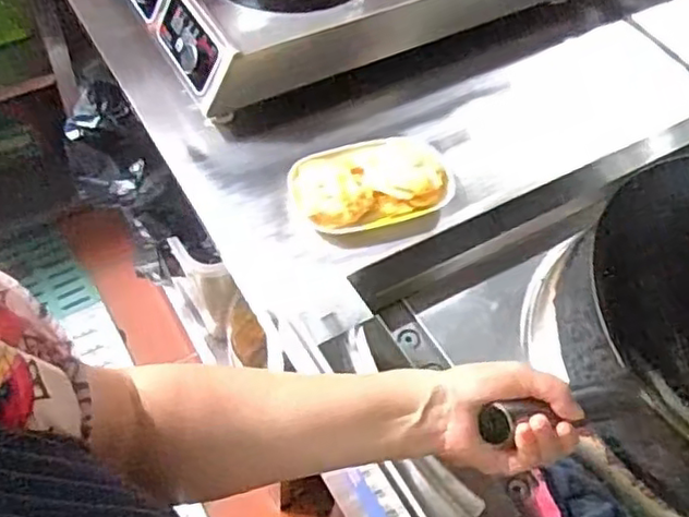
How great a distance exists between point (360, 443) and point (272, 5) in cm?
75.4

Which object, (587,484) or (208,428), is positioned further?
(587,484)

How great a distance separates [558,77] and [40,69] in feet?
3.54

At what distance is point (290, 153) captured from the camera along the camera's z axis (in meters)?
1.01

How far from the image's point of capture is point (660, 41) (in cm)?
135.3

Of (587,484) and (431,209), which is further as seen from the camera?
(431,209)

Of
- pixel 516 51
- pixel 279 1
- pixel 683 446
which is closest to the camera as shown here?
pixel 683 446

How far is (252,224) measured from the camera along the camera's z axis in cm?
93.6

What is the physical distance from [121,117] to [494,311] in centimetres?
81.1

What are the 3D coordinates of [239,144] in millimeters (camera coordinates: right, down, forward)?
(-152, -165, 1022)

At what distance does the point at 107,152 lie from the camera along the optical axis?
4.239 ft

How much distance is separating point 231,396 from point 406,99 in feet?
2.50

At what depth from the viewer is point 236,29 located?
107.0 centimetres

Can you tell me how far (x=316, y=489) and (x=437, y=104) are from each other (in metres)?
0.76

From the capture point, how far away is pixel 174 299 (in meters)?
1.43

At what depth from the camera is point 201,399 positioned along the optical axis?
43.7 centimetres

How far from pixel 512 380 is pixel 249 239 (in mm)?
518

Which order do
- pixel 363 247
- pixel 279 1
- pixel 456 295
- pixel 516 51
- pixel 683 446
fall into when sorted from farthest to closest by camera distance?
pixel 516 51, pixel 279 1, pixel 363 247, pixel 456 295, pixel 683 446

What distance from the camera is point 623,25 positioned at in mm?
1275

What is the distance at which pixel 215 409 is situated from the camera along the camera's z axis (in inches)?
17.24

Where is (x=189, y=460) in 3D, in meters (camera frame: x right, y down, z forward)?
(-0.094, 0.122, 0.428)

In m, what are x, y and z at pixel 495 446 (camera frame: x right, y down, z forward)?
(0.101, 0.126, 0.472)

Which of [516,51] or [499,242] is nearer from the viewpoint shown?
[499,242]
